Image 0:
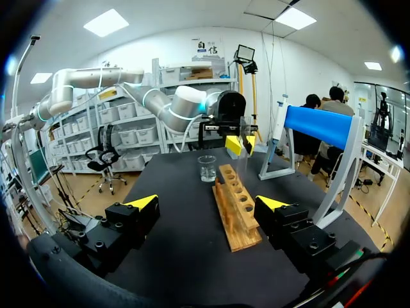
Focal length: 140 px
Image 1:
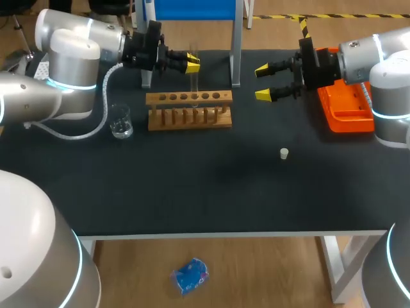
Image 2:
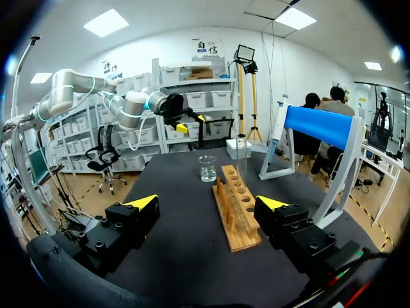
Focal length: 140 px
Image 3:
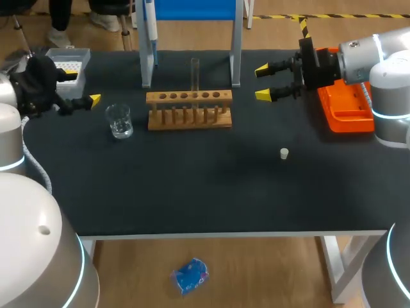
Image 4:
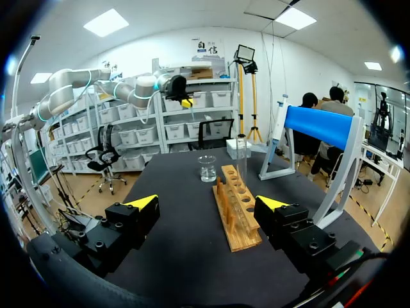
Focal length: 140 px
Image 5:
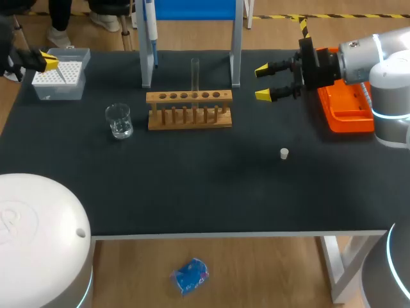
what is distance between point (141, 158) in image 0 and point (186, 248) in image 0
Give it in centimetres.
209 cm
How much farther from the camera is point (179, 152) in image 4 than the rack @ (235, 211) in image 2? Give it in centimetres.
55 cm
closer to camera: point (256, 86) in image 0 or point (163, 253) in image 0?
Point (163, 253) in image 0
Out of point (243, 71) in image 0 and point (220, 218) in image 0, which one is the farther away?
Point (243, 71) in image 0
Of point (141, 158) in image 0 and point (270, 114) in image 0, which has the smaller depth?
Point (141, 158) in image 0
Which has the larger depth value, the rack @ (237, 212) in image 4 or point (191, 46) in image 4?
Point (191, 46) in image 4
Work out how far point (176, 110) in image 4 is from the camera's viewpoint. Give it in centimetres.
183 cm
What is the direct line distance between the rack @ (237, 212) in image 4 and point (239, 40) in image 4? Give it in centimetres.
283 cm
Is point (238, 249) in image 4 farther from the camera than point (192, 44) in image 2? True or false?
False
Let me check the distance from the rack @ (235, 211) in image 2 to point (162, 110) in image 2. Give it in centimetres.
47 cm
